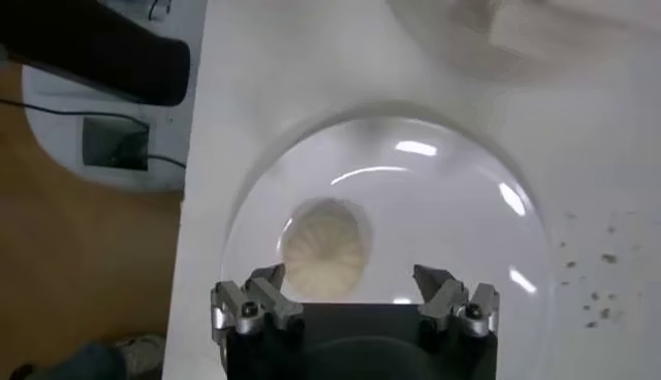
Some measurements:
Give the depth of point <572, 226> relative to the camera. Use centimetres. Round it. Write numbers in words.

Thirty-five centimetres

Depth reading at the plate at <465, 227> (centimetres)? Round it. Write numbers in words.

Thirty-four centimetres

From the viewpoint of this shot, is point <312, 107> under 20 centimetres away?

No

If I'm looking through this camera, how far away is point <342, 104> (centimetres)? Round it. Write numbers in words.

Thirty-five centimetres

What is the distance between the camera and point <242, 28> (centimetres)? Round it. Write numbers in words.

Thirty-five centimetres

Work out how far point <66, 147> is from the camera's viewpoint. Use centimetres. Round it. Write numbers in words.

Eighty-six centimetres

